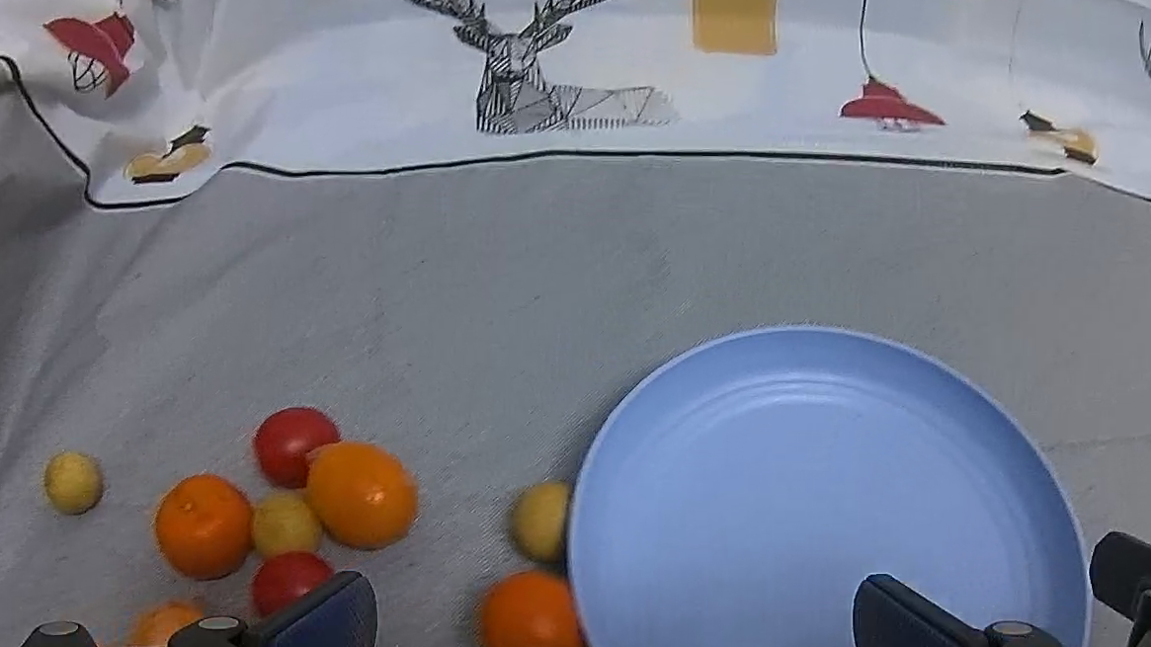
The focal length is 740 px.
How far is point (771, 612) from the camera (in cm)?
25.0
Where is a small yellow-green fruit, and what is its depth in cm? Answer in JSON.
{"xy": [71, 480], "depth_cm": 23.5}
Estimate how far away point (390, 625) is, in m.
0.241
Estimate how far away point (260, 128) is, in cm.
38.2
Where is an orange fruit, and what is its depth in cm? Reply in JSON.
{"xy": [362, 493], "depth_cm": 24.1}
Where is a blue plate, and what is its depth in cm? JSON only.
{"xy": [779, 466], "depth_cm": 28.4}
